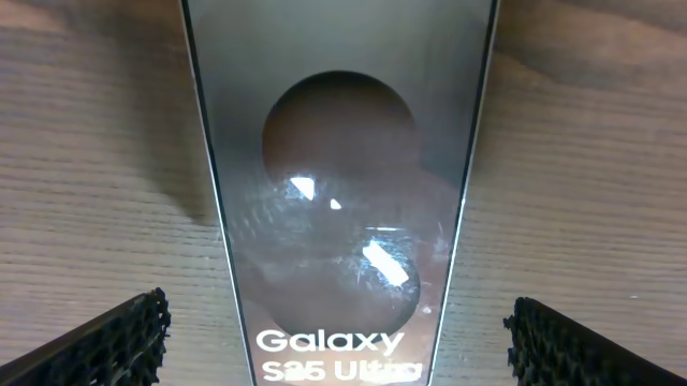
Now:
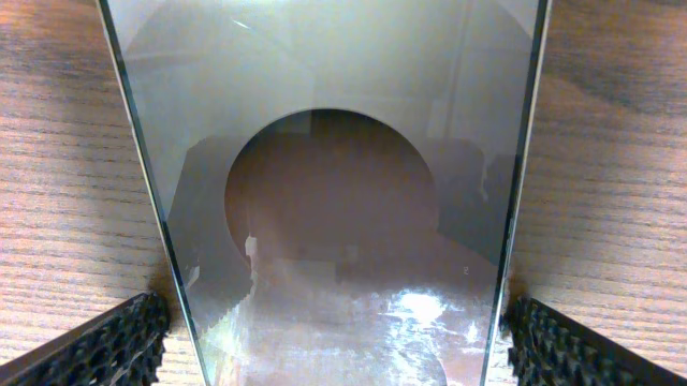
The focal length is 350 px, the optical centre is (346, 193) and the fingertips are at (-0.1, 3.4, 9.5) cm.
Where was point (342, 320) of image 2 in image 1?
[344, 234]
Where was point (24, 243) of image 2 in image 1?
[87, 176]
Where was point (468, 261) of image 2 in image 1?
[439, 188]
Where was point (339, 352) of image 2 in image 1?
[341, 260]
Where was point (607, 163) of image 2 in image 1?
[536, 119]
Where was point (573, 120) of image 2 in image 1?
[515, 86]
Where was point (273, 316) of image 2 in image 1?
[288, 236]
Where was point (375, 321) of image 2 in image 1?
[369, 234]
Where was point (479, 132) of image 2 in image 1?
[447, 87]
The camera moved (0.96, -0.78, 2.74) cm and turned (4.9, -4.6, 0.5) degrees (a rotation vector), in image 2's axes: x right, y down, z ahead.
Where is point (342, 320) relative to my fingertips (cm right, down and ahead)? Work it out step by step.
Match in image 1: (344, 234)
Lens distortion: small
Without the rotation = (344, 234) rotated by (-4.9, 4.6, -0.5) degrees = (373, 265)
Shift in y = 265 - 320 = -55 px
Pixels from centre = 265 - 193 = 72 px
Depth = (focal length · move down - pixels from centre · move ahead) / shift = (350 · (-0.78) - 72 · 2.74) / (-55) = (-273 - 197.28) / (-55) = -470.28 / (-55) = 8.6 cm
Right of the camera = (x - centre x) · depth / focal length = (342 - 346) · 8.6 / 350 = -0.1 cm
Down from the camera = (y - centre y) · depth / focal length = (320 - 193) · 8.6 / 350 = 3.1 cm
From the fingertips = (right, down, depth) - fingertips = (-0.1, 3.1, 8.6) - (-0.1, 3.4, 9.5) = (0.0, -0.3, -0.9) cm
Between the fingers? yes
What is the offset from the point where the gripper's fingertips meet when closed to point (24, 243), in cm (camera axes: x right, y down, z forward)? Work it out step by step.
Match in image 1: (87, 176)
Lens distortion: small
Without the rotation = (87, 176) rotated by (-4.9, 4.6, -0.5) degrees = (128, 208)
Shift in x = 128 - 24 = 104 px
Pixels from centre = 128 - 346 = -218 px
Depth = (focal length · move right - pixels from centre · move ahead) / shift = (350 · 0.96 - (-218) · 2.74) / 104 = (336 - (-597.32)) / 104 = 933.32 / 104 = 9.0 cm
Right of the camera = (x - centre x) · depth / focal length = (24 - 346) · 9.0 / 350 = -8.3 cm
Down from the camera = (y - centre y) · depth / focal length = (243 - 193) · 9.0 / 350 = 1.3 cm
From the fingertips = (right, down, depth) - fingertips = (-8.3, 1.3, 9.0) - (-0.1, 3.4, 9.5) = (-8.2, -2.1, -0.5) cm
Between the fingers? no
